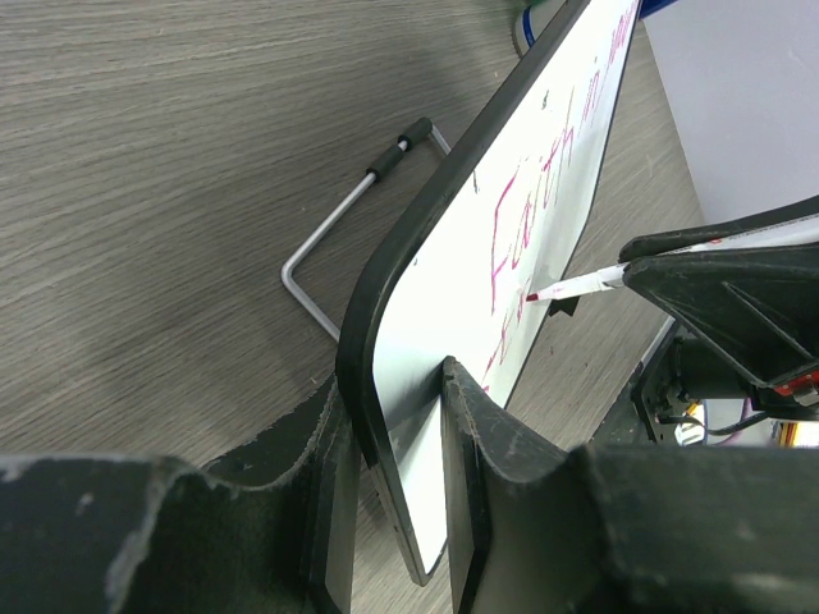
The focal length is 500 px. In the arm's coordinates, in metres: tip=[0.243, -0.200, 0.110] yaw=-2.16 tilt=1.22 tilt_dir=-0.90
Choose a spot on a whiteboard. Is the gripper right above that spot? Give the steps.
Whiteboard: at (488, 236)
Going straight down, the gripper lands at: (259, 389)
Error right in the picture ≈ 0.012 m
Error up in the picture ≈ 0.038 m
Picture right, in the arm's axes = (cos(yaw), sin(yaw)) = (cos(-2.16), sin(-2.16)) = (-0.556, -0.831)
Picture up, in the arm's axes = (-sin(yaw), cos(yaw)) = (0.831, -0.556)
Move = error right * picture right + error up * picture up = 0.012 * (-0.556, -0.831) + 0.038 * (0.831, -0.556) = (0.025, -0.031) m
Goal = tip + move = (0.243, -0.200) + (0.025, -0.031) = (0.268, -0.231) m
Distance to move = sqrt(0.025^2 + (-0.031)^2) = 0.040 m
Lined up (within 0.02 m)? 0.040 >= 0.02, so no
